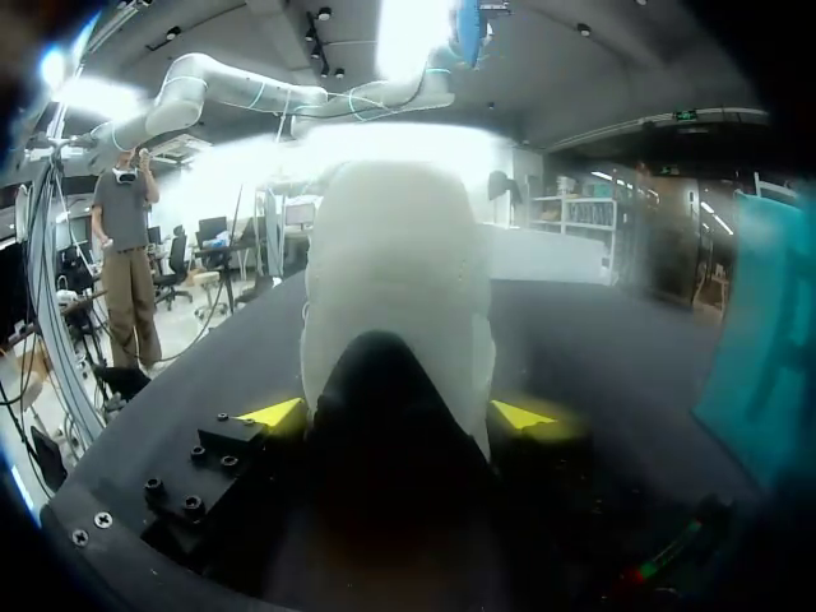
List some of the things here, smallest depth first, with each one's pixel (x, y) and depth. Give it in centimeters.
black office chair: [176, 276], 287.1 cm
computer monitor: [209, 228], 389.2 cm

